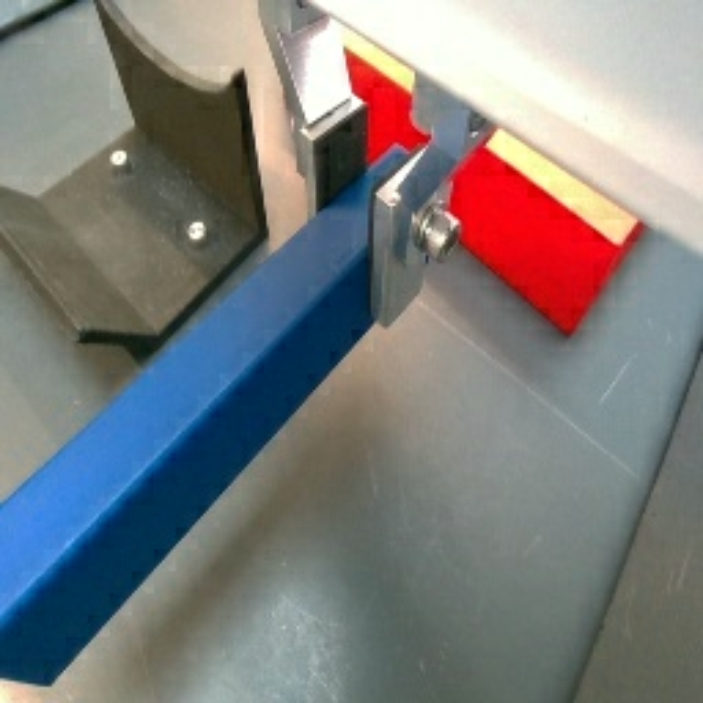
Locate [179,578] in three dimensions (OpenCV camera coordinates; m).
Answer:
(-0.065, 0.068, 0.169)

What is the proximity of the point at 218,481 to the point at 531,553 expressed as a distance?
0.127 m

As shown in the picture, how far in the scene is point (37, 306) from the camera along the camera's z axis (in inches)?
8.98

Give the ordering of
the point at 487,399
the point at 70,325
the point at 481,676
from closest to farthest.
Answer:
the point at 481,676
the point at 70,325
the point at 487,399

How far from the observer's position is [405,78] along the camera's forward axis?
22.8 centimetres

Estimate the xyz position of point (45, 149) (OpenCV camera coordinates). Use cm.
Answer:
(-20.0, -10.2, 28.5)

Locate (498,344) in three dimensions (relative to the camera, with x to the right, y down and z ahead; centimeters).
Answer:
(7.8, -0.3, 21.6)

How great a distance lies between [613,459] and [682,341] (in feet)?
0.232

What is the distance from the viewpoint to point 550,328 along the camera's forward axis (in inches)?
8.67

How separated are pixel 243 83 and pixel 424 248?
0.121 meters

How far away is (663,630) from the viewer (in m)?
0.141

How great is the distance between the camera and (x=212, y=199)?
253mm

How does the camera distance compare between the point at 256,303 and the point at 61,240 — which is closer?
the point at 256,303

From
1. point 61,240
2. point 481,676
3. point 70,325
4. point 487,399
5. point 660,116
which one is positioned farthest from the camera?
point 61,240

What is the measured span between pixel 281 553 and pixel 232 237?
0.438 feet

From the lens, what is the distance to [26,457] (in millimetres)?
191

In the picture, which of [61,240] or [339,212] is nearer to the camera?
[339,212]

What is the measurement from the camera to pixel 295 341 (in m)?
0.121

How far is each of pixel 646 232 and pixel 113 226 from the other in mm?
310

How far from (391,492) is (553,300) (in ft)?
0.364

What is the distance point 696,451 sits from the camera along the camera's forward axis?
6.88 inches

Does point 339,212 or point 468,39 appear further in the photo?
point 339,212

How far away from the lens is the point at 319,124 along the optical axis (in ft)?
0.424
